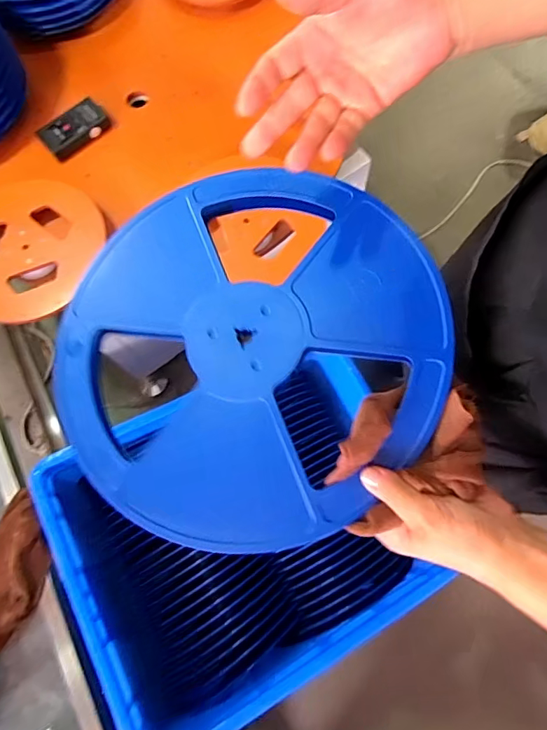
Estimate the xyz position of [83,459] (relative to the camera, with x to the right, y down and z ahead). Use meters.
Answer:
(-0.150, 0.074, 0.369)

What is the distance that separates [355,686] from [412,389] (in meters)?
1.16

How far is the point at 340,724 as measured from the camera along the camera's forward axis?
1115 millimetres

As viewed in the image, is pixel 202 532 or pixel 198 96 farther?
pixel 198 96

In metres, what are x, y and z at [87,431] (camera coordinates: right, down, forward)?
(-0.150, 0.053, 0.378)

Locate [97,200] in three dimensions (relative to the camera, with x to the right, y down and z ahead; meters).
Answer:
(-0.328, -0.310, 0.863)

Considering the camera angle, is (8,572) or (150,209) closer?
(150,209)

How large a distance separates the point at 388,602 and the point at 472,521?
1.777 feet

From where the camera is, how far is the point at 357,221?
1.291 feet

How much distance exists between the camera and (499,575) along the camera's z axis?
307 millimetres

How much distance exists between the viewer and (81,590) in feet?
2.37

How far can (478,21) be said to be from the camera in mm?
294

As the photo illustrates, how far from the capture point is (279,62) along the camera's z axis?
31.6 cm

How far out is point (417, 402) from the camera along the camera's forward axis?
352 millimetres

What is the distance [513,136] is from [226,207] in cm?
150.1

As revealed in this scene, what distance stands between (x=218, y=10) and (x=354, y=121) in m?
0.92

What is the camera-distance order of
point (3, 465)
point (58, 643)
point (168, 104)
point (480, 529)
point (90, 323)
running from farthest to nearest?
1. point (168, 104)
2. point (3, 465)
3. point (58, 643)
4. point (90, 323)
5. point (480, 529)

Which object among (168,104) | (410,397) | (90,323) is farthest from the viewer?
(168,104)

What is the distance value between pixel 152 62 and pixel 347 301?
931mm

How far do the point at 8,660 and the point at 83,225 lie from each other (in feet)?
2.30

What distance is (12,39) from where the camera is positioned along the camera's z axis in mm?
951

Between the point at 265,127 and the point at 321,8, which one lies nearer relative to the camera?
the point at 321,8

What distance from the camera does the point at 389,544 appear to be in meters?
0.35
